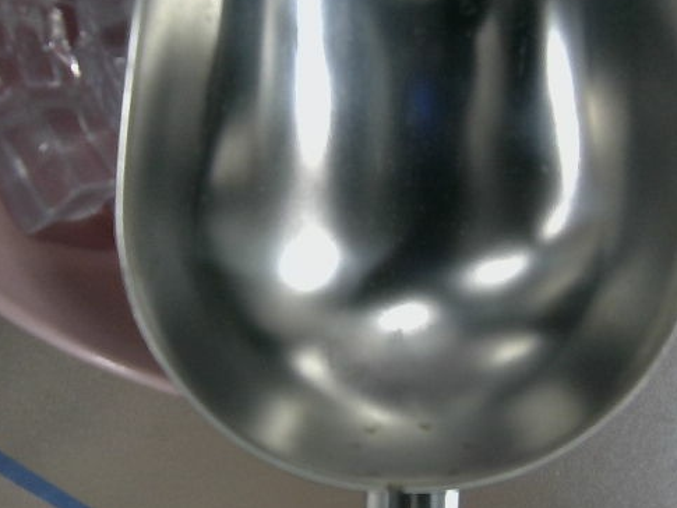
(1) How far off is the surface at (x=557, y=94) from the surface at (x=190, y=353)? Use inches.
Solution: 3.4
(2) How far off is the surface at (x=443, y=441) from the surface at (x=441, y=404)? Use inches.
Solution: 0.3
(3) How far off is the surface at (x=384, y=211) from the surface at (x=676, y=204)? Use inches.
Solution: 2.4
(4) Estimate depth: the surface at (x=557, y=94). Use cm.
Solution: 12.6
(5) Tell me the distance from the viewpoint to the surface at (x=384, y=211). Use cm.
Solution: 11.9
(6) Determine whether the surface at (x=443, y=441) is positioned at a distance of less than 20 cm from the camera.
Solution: Yes.
